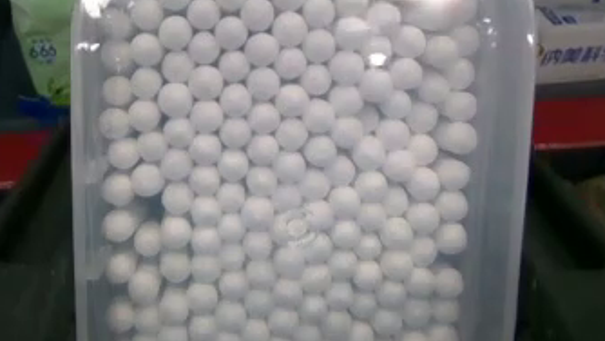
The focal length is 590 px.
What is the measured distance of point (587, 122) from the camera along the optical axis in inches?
18.41

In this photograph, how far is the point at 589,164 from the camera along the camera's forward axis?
97.7cm

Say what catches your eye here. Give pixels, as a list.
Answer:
- held swab box (303, 127)

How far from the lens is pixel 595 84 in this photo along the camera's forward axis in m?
0.47

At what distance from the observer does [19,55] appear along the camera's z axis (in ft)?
1.39

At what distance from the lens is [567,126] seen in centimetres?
46.5
